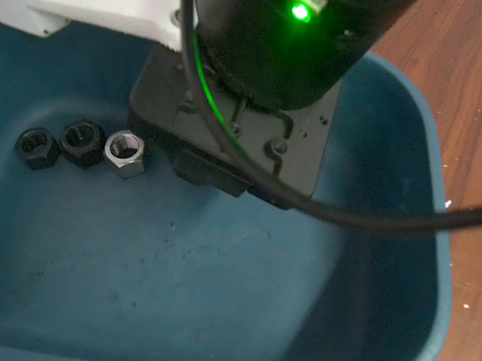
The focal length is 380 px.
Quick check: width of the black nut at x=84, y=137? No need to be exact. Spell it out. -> three centimetres
